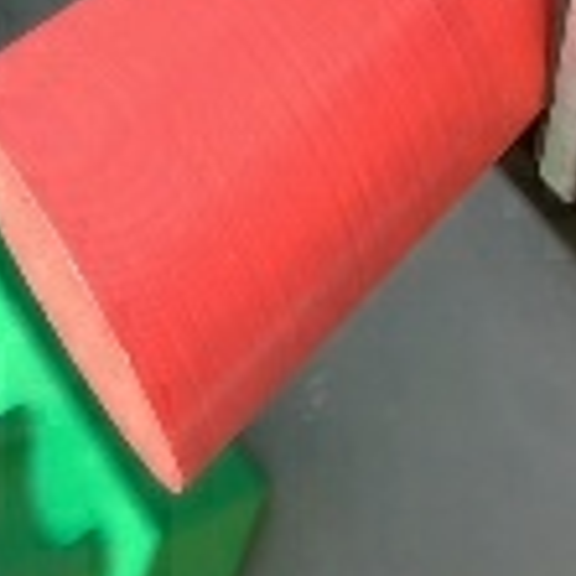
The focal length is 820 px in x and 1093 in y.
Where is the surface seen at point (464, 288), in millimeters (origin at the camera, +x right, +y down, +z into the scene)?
(52, 0, 237)

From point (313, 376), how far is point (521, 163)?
12.9cm

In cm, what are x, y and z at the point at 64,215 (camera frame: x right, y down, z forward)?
(-2.4, -0.6, 9.4)

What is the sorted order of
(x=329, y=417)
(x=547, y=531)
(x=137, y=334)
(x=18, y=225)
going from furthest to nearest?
1. (x=329, y=417)
2. (x=547, y=531)
3. (x=18, y=225)
4. (x=137, y=334)

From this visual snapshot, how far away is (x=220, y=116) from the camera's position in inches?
3.99

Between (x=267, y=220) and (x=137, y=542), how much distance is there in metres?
0.176

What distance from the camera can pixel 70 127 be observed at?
0.099 m

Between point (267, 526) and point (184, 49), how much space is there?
0.683 ft

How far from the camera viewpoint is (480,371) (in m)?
0.236

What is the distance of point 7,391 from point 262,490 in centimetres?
9.3

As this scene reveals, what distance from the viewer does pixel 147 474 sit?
0.890 ft

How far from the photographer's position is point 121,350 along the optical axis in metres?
0.095

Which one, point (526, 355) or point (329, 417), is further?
point (329, 417)

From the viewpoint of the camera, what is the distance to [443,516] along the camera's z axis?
0.808ft

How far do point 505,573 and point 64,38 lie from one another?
17.7 centimetres

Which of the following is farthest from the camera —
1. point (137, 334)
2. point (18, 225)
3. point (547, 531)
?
point (547, 531)

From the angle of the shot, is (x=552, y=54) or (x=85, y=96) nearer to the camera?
(x=85, y=96)

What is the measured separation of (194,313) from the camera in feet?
0.322

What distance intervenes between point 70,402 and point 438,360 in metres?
0.122

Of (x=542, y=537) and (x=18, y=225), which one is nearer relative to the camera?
(x=18, y=225)

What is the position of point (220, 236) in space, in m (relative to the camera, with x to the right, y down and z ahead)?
(-0.008, -0.005, 0.099)

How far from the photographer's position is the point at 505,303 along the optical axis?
22.9 cm

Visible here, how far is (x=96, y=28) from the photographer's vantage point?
0.107 metres
